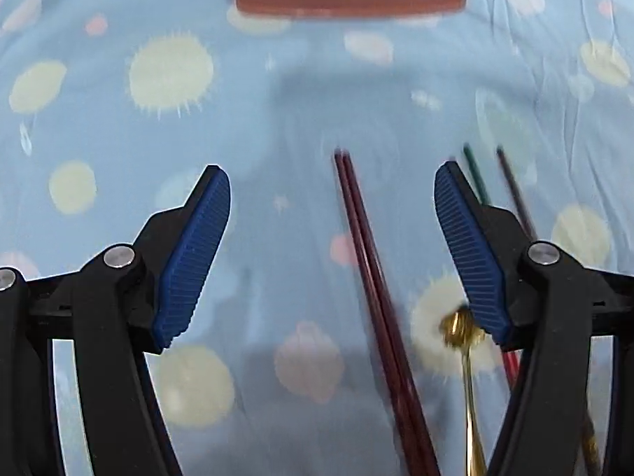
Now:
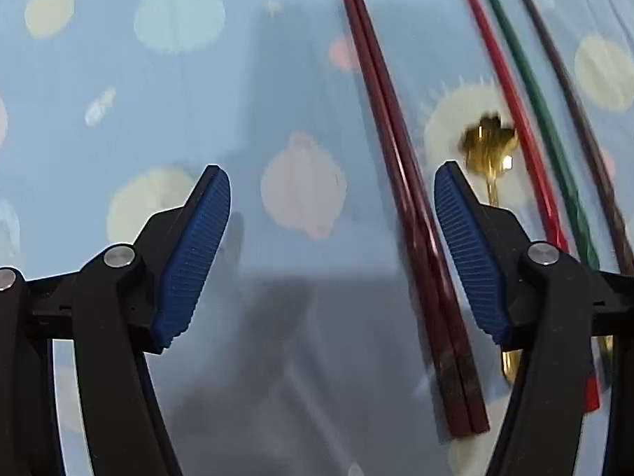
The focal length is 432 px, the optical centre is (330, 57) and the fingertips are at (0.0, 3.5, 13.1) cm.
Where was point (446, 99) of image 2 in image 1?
[431, 288]
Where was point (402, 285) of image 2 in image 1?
[388, 435]
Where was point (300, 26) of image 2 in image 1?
[304, 222]
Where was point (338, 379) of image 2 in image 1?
out of view
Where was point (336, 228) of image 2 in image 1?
[336, 394]
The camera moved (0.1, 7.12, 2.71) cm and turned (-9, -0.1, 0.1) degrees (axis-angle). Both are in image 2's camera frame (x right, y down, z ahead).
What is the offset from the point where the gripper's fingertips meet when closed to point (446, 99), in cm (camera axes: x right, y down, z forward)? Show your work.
Match in image 1: (431, 288)
Lens distortion: too large to triangulate
Depth by eye ≈ 19.5 cm
Right of the camera ≈ 5.4 cm
Down from the camera ≈ 1.9 cm
Offset = (right, down, depth) − fingertips = (5.4, 1.9, 19.5) − (0.0, 3.5, 13.1) = (5.4, -1.6, 6.4) cm
Between the fingers? no
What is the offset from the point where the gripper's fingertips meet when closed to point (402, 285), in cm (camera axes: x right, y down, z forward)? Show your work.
Match in image 1: (388, 435)
Lens distortion: too large to triangulate
Depth by eye ≈ 15.0 cm
Right of the camera ≈ 2.8 cm
Down from the camera ≈ 8.9 cm
Offset = (right, down, depth) − fingertips = (2.8, 8.9, 15.0) − (0.0, 3.5, 13.1) = (2.8, 5.4, 1.9) cm
Between the fingers? no
